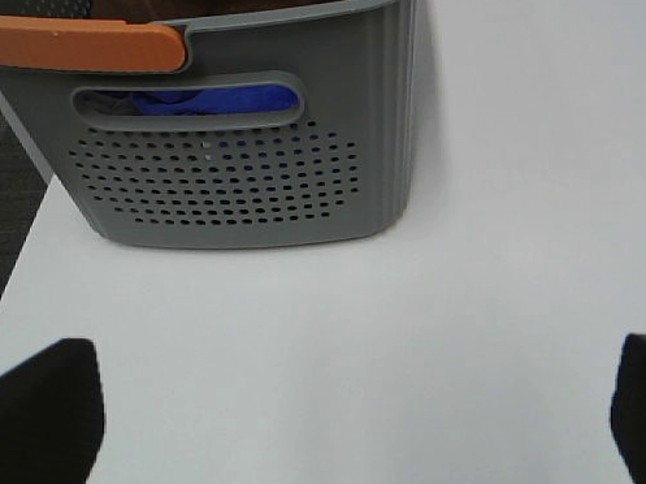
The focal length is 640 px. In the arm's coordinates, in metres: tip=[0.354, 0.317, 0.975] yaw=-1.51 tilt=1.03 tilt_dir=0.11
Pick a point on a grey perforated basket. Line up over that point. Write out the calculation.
Grey perforated basket: pixel (243, 176)
Going straight down, the gripper lands: below the image
Gap right in the image ≈ -0.078 m
Gap up in the image ≈ 0.206 m
Image right, in the arm's axes = (cos(yaw), sin(yaw)) = (cos(-1.51), sin(-1.51)) = (0.061, -0.998)
Image up, in the arm's axes = (-sin(yaw), cos(yaw)) = (0.998, 0.061)
Move = gap right × image right + gap up × image up = -0.078 × (0.061, -0.998) + 0.206 × (0.998, 0.061) = (0.201, 0.090) m
New position = tip + move = (0.354, 0.317) + (0.201, 0.090) = (0.555, 0.407) m
Length of the move = √(0.201² + 0.090²) = 0.220 m
Lined up before moving (within 0.02 m)? 0.220 ≥ 0.02, so no
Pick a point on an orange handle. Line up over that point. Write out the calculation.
Orange handle: pixel (69, 40)
Going straight down, the gripper lands: below the image
Gap right in the image ≈ -0.137 m
Gap up in the image ≈ 0.200 m
Image right, in the arm's axes = (cos(yaw), sin(yaw)) = (cos(-1.51), sin(-1.51)) = (0.061, -0.998)
Image up, in the arm's axes = (-sin(yaw), cos(yaw)) = (0.998, 0.061)
Move = gap right × image right + gap up × image up = -0.137 × (0.061, -0.998) + 0.200 × (0.998, 0.061) = (0.191, 0.149) m
New position = tip + move = (0.354, 0.317) + (0.191, 0.149) = (0.545, 0.466) m
Length of the move = √(0.191² + 0.149²) = 0.242 m
Lined up before moving (within 0.02 m)? 0.242 ≥ 0.02, so no
